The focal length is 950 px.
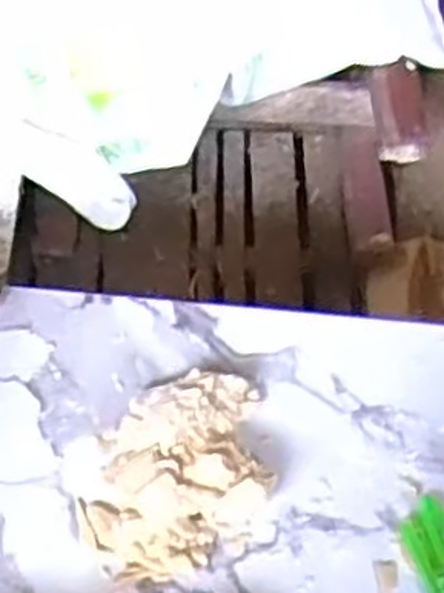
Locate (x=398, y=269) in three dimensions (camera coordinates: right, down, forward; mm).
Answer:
(226, -33, 1267)

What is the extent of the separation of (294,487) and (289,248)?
68.5cm

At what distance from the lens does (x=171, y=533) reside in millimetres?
636

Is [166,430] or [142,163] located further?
[142,163]

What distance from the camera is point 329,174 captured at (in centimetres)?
140.1

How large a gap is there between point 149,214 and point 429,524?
755 mm

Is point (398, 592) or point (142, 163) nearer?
point (398, 592)

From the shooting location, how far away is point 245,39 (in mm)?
1157

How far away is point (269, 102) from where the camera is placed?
1296 millimetres

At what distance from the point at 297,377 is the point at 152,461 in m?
0.15

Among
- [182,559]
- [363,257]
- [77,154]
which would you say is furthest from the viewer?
[363,257]

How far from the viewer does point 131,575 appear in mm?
633

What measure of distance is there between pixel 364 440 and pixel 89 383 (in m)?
0.21

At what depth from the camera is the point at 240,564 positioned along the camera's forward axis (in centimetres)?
64.8

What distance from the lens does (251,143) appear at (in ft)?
4.76

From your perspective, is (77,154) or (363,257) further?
(363,257)

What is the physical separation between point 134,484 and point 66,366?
0.417 feet

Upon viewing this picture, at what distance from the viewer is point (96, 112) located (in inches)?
44.16

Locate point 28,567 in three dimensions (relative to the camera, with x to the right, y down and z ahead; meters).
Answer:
(-0.132, 0.186, 0.632)

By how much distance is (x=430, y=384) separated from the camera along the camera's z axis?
0.75 metres

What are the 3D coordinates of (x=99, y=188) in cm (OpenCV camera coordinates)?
(-13.8, -12.0, 107.2)

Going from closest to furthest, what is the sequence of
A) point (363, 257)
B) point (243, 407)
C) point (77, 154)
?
point (243, 407), point (77, 154), point (363, 257)

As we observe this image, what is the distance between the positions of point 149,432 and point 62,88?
565mm
